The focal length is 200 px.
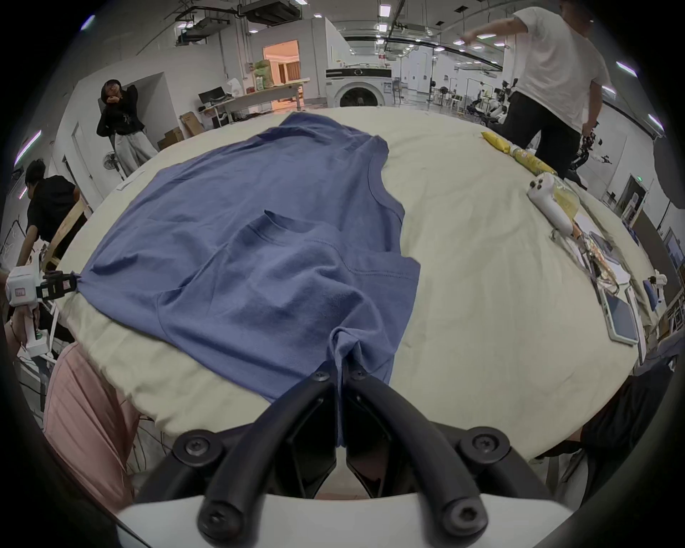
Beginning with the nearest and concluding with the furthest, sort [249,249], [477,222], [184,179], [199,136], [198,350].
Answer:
[198,350] → [477,222] → [249,249] → [184,179] → [199,136]

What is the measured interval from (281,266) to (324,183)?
0.147 metres

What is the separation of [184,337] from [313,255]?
0.177 metres

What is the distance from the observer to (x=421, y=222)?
20.4 centimetres

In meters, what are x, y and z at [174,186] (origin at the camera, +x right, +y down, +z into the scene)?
(-0.383, -0.201, 0.327)

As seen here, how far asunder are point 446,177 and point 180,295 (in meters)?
0.414

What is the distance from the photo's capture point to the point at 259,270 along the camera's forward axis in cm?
21.0

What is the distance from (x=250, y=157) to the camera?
1.116 ft

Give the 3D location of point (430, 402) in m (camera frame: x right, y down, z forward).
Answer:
(0.055, 0.081, 0.104)

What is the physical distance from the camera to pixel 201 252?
22.3 cm

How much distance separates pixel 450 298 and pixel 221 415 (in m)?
0.199

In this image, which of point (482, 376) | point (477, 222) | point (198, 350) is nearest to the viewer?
point (482, 376)

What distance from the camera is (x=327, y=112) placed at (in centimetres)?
64.1

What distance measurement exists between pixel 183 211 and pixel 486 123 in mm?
5903

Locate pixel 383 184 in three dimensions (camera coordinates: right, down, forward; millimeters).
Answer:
(54, -120, 252)

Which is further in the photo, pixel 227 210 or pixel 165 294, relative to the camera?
pixel 227 210

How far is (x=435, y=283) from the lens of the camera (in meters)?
0.158

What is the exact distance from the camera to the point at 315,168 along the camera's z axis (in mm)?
304

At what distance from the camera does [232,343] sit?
172mm

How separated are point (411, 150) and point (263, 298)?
1.203 ft

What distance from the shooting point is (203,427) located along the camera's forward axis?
0.099 m

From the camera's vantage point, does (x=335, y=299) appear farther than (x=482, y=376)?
Yes
